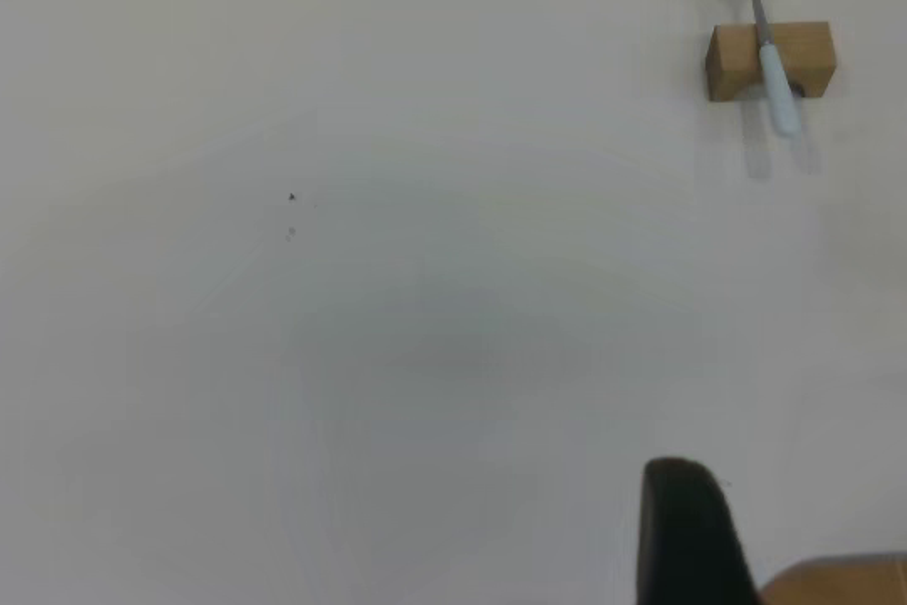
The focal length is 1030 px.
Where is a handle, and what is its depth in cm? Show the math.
Position in the image: (783, 108)
Endpoints: (762, 48), (792, 137)
Span in the image = sqrt((792 - 762)^2 + (137 - 48)^2) = 94 px
Actual span: about 5.1 cm
Depth = focal length * actual span / span in the image = 1030 * 5.1 / 94 = 55.9 cm
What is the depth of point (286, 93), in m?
0.580
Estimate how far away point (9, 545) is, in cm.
47.4
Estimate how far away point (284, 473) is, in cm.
48.3
